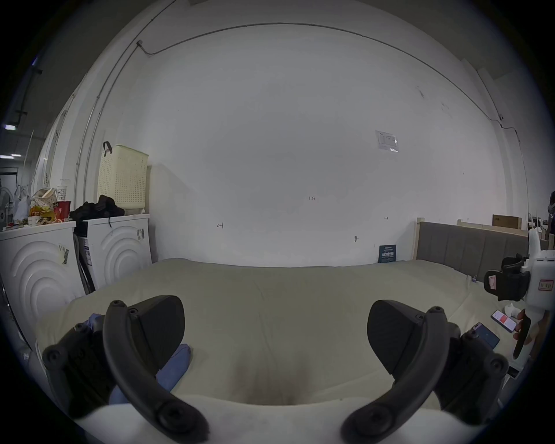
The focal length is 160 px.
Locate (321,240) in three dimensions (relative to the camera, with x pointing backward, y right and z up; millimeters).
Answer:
(-1113, 308, -125)

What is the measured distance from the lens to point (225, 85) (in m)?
1.042

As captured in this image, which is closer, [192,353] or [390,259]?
[192,353]

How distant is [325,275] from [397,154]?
3.715 ft

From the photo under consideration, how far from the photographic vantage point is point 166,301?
0.223 ft

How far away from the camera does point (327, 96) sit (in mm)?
1026

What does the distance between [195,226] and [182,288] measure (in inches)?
22.76

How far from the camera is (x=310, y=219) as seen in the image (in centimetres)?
110.5

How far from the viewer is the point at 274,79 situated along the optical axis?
102.8cm

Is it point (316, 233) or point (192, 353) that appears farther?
point (316, 233)

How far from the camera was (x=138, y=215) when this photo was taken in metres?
0.908

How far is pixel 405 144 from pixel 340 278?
1.268m

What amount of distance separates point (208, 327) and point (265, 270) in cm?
60.5

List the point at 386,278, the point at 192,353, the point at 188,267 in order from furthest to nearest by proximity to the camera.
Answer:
1. the point at 188,267
2. the point at 386,278
3. the point at 192,353

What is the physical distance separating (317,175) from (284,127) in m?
0.435

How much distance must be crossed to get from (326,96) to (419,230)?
1325 mm

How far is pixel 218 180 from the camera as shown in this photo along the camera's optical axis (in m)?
1.103

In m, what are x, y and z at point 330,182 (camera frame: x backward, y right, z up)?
(-1.083, 0.365, 0.280)

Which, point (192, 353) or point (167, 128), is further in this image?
point (167, 128)

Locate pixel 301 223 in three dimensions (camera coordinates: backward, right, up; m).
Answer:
(-1.108, 0.165, -0.008)

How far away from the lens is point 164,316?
6.1cm

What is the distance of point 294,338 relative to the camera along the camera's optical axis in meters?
0.402

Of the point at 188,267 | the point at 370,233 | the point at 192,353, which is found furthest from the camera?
the point at 370,233
